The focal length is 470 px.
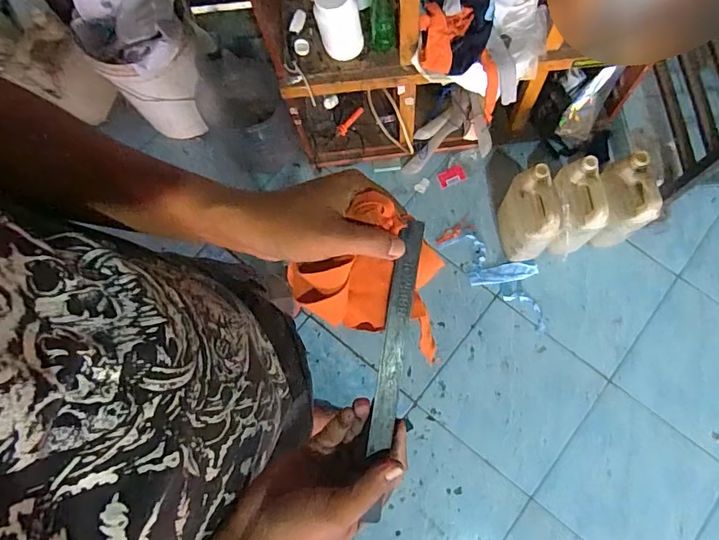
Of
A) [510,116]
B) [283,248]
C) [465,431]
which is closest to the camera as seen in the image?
[283,248]

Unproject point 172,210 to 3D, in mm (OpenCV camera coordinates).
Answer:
(-126, -41, 335)

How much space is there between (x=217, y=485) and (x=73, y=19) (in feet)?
4.82

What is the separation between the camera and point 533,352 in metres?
1.32

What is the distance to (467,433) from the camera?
1.29 metres

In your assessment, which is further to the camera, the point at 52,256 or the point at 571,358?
the point at 571,358

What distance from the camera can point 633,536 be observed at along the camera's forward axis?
1.17m

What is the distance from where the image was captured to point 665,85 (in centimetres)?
122.2

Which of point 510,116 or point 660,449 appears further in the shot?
point 510,116

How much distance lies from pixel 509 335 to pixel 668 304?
18.51 inches

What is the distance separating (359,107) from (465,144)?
0.36 m

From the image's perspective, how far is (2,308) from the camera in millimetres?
229

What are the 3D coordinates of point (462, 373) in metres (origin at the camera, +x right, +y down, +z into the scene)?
(0.304, 0.301, 1.335)

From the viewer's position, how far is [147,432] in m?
0.27

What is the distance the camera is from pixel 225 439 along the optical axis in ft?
1.06

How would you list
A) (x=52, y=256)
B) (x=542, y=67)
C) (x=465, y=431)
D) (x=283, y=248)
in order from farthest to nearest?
(x=465, y=431) > (x=542, y=67) > (x=283, y=248) > (x=52, y=256)

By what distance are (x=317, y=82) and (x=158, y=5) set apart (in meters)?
0.51

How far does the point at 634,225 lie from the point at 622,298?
0.27 meters

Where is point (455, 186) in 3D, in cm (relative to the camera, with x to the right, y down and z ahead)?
(31.5, -26.7, 148.6)

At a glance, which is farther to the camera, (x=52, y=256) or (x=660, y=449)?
(x=660, y=449)

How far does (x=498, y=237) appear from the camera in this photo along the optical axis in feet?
4.65

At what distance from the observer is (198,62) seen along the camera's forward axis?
4.516 feet

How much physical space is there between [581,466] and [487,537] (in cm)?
32.0
